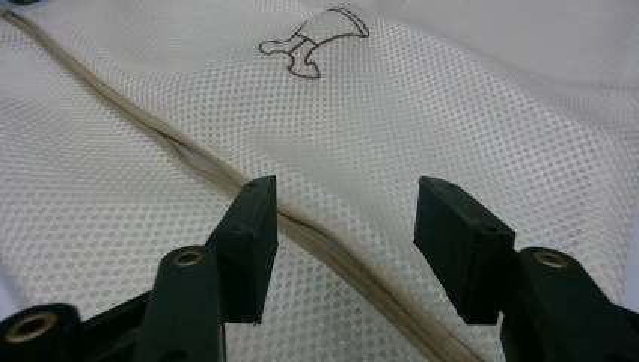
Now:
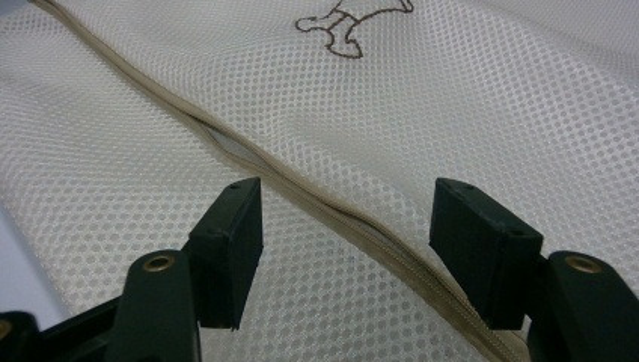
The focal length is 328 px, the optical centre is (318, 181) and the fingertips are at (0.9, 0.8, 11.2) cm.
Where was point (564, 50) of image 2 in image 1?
[496, 75]
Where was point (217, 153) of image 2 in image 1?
[183, 166]
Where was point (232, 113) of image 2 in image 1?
[198, 130]
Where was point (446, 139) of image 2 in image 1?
[394, 153]
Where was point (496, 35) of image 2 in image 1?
[441, 60]
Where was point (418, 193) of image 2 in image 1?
[363, 203]
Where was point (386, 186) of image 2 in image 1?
[334, 196]
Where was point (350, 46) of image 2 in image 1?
[309, 67]
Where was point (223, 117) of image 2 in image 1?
[189, 133]
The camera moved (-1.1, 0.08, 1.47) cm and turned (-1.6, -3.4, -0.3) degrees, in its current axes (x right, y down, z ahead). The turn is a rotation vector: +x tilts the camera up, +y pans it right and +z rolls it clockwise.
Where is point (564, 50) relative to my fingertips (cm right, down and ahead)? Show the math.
Match in image 1: (496, 75)
Lens distortion: small
Corrected for the turn = (496, 75) rotated by (1.6, 3.4, 0.3) degrees = (525, 62)
Disparity in x = 525 - 564 = -39 px
Pixels from centre = 525 - 318 = 207 px
Depth = (focal length · move right - pixels from centre · move ahead) / disparity = (328 · (-1.1) - 207 · 1.47) / (-39) = (-360.8 - 304.29) / (-39) = -665.09 / (-39) = 17.1 cm
Right of the camera ≈ 13.0 cm
Down from the camera ≈ -6.9 cm
From the fingertips = (right, down, depth) - fingertips = (13.0, -6.9, 17.1) - (0.9, 0.8, 11.2) = (12.1, -7.7, 5.9) cm
If I closed now, would that point be between the fingertips? no
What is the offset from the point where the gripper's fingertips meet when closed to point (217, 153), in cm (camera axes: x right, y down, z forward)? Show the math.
Match in image 1: (183, 166)
Lens distortion: small
Corrected for the turn = (183, 166) rotated by (1.6, 3.4, 0.3) degrees = (205, 157)
Disparity in x = 205 - 217 = -12 px
Pixels from centre = 205 - 318 = -113 px
Depth = (focal length · move right - pixels from centre · move ahead) / disparity = (328 · (-1.1) - (-113) · 1.47) / (-12) = (-360.8 - (-166.11)) / (-12) = -194.69 / (-12) = 16.2 cm
Right of the camera = (x - centre x) · depth / focal length = (217 - 318) · 16.2 / 328 = -5.0 cm
Down from the camera = (y - centre y) · depth / focal length = (153 - 181) · 16.2 / 328 = -1.4 cm
From the fingertips = (right, down, depth) - fingertips = (-5.0, -1.4, 16.2) - (0.9, 0.8, 11.2) = (-5.9, -2.2, 5.0) cm
If I closed now, would that point be between the fingertips? no
